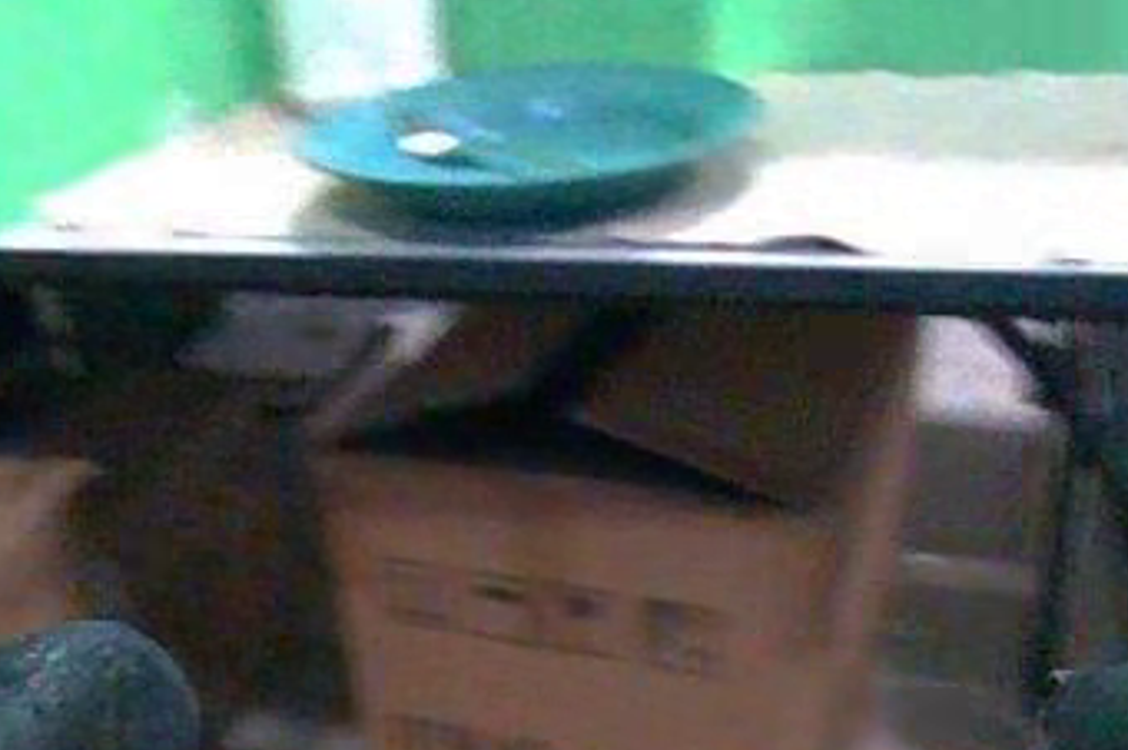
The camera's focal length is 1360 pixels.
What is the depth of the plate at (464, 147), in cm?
65.5
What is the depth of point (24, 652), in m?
0.088
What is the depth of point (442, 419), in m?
0.839
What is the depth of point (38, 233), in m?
0.675
